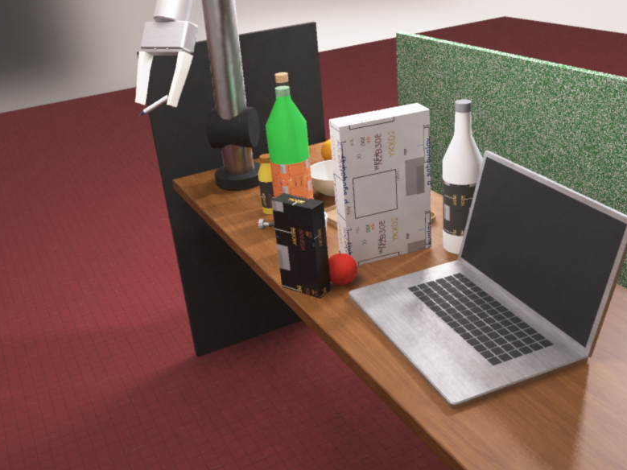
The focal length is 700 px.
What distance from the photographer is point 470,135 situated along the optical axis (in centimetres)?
131.3

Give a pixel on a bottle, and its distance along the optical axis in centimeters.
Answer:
(459, 178), 132.4 centimeters

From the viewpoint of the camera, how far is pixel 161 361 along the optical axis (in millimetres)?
2244

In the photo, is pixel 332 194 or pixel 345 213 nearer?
pixel 345 213

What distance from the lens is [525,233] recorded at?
3.852 feet

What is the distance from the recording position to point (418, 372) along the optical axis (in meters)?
1.058

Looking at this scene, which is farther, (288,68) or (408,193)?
(288,68)

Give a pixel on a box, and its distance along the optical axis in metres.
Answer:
(382, 182), 1.331 metres

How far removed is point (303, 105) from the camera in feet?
6.895

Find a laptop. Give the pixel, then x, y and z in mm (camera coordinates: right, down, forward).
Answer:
[507, 288], at (339, 93, 1216)

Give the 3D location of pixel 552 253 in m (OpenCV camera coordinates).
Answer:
(0.383, 0.029, 1.117)

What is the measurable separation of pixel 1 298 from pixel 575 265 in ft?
7.610

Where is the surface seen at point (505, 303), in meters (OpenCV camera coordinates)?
(0.330, 0.117, 1.199)

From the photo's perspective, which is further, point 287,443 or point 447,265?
point 287,443

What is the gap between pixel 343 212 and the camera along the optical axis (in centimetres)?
133.9

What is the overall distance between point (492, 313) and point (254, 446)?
36.68 inches

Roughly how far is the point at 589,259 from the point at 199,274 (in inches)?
52.73

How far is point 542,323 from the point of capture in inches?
44.62

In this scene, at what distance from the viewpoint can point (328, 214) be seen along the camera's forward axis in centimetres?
161.5

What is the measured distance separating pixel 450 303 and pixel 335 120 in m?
0.395
